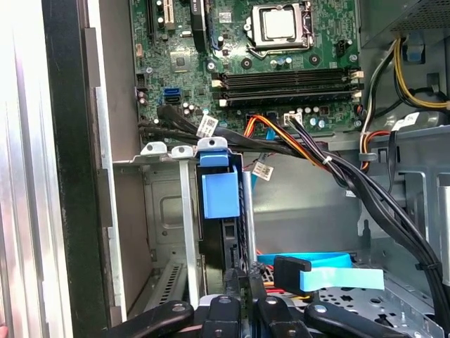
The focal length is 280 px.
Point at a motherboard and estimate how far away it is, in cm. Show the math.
Location: (230, 60)
Opposite edges: (135, 67), (358, 67)
Size in pixels = 358 - 135 = 223 px
Actual size ≈ 24.2 cm
Distance from the camera = focal length × actual size / size in pixels = 280 × 24.2 / 223 = 30.4 cm
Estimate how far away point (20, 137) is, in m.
0.32
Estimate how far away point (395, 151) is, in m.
0.25
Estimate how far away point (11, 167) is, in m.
0.32
